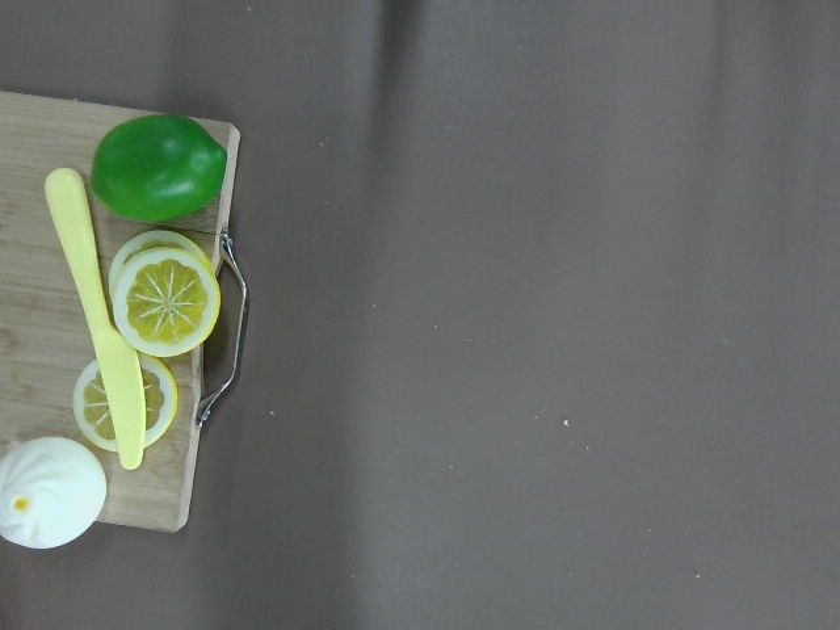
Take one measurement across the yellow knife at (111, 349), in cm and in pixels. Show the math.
True size ≈ 16.9 cm
Edge pixels: (61, 168), (142, 457)
Apparent size = sqrt((142 - 61)^2 + (457 - 168)^2) = 300 px
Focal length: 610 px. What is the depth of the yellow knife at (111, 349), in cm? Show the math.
Distance from the camera = focal length * true size / apparent size = 610 * 16.9 / 300 = 34.4 cm
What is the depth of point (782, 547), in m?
0.368
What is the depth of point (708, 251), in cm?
36.6
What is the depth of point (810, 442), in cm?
36.8
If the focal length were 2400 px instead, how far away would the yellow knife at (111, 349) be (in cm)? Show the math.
Distance from the camera = focal length * true size / apparent size = 2400 * 16.9 / 300 = 135.2 cm
